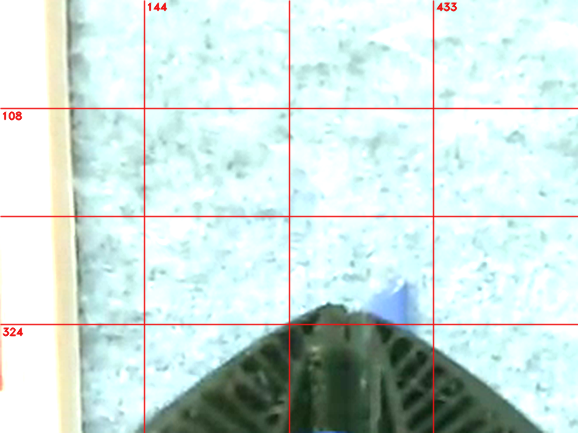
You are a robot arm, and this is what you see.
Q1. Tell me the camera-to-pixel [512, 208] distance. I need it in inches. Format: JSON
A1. {"answer_in": 5.5}

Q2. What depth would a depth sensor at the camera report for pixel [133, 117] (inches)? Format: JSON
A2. {"answer_in": 6.0}

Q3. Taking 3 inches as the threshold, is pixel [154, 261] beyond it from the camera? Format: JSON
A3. {"answer": true}

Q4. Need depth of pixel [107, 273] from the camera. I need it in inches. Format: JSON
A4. {"answer_in": 6.0}

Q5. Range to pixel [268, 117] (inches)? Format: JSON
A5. {"answer_in": 5.8}

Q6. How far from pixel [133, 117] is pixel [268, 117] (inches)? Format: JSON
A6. {"answer_in": 1.0}

